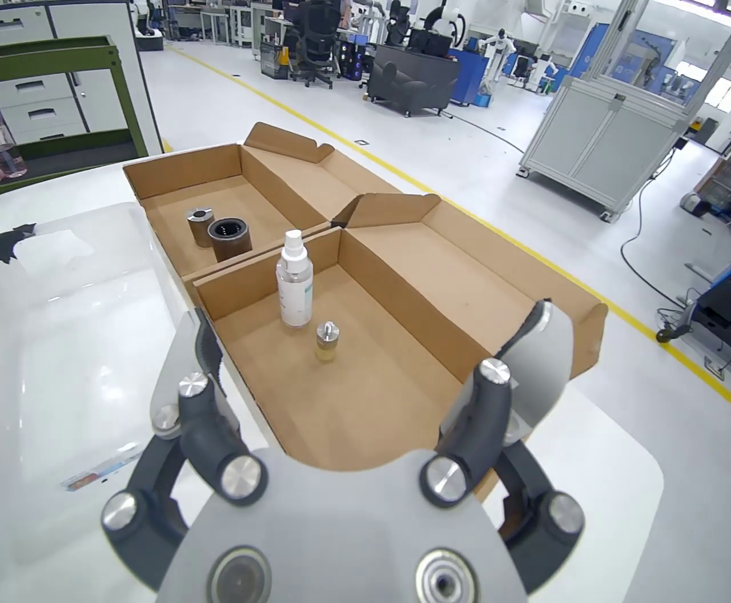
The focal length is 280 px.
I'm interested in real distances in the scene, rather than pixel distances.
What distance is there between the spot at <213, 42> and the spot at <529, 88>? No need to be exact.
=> 6.3 m
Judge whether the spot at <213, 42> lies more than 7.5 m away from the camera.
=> no
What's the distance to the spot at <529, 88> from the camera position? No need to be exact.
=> 5.4 m
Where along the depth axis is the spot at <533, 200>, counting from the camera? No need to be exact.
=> 2.1 m
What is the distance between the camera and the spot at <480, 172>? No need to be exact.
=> 2.3 m
